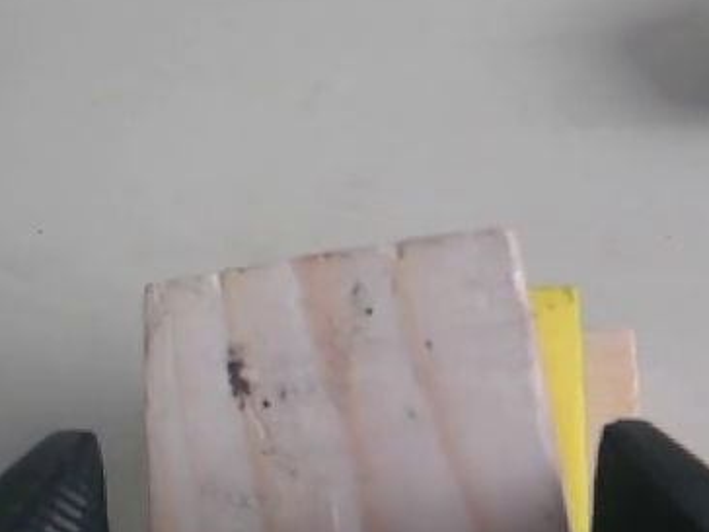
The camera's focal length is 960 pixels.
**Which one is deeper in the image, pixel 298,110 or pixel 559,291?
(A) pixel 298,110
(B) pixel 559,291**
(A)

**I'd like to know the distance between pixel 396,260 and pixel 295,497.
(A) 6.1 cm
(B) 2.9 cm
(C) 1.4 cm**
(B)

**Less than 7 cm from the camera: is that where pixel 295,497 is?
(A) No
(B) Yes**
(A)

